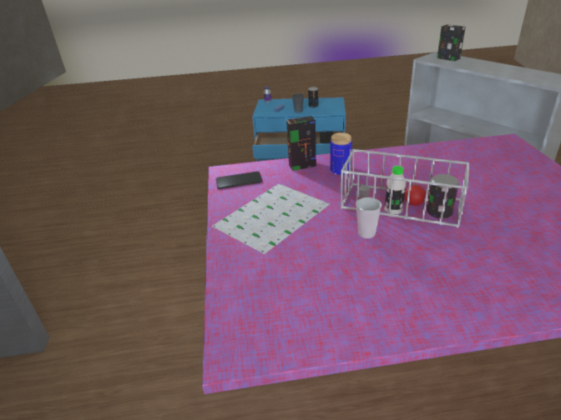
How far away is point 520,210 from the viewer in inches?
48.12

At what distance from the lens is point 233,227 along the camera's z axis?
1241mm

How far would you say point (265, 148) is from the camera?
2696 mm

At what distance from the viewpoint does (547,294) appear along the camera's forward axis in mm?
950

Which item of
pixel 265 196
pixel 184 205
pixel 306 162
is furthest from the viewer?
pixel 184 205

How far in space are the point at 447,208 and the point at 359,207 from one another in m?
0.27

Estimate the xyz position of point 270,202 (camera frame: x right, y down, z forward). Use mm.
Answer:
(-30, -22, 1335)

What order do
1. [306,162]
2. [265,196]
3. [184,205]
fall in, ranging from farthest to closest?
[184,205] > [306,162] > [265,196]

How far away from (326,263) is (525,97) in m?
1.64

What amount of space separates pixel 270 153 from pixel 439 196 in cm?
165.2

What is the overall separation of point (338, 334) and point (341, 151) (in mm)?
684

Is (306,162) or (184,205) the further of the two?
(184,205)

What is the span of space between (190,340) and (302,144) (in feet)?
3.56

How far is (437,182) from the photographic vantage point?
3.698ft

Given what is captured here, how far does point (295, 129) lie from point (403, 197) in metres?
0.43

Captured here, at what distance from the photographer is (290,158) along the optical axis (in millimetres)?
1492

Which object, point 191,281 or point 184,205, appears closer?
point 191,281

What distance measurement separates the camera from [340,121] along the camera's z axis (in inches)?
107.97

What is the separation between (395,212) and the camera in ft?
4.07

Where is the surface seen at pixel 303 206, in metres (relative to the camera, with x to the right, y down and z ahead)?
(0.070, -0.012, 1.309)

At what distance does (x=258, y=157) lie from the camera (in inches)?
107.63

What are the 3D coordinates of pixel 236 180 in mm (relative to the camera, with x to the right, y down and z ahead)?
(-148, -101, 1449)
